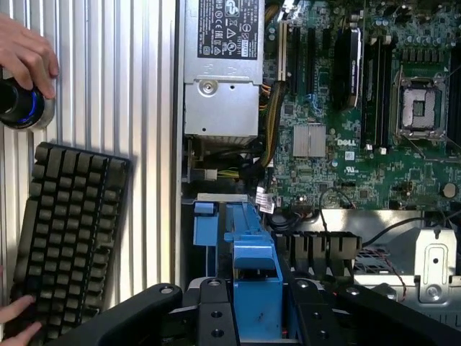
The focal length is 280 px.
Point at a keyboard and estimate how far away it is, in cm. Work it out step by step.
Pixel: (68, 231)
Edges: (19, 240), (111, 257)
Span in the image = sqrt((111 - 19)**2 + (257 - 240)**2) = 94 px
Physical span ~ 12.1 cm
Depth = focal length * physical span / span in the image = 280 * 12.1 / 94 = 36.0 cm
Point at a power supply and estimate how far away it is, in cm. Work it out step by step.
Pixel: (220, 65)
Edges: (184, 72), (262, 72)
Span in the image = 262 - 184 = 78 px
Physical span ~ 6.6 cm
Depth = focal length * physical span / span in the image = 280 * 6.6 / 78 = 23.7 cm
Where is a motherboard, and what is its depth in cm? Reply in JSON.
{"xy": [345, 130], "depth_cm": 39.3}
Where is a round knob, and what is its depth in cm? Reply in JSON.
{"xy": [18, 108], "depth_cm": 35.5}
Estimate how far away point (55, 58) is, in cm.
39.4
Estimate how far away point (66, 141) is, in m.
0.40
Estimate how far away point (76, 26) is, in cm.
39.9
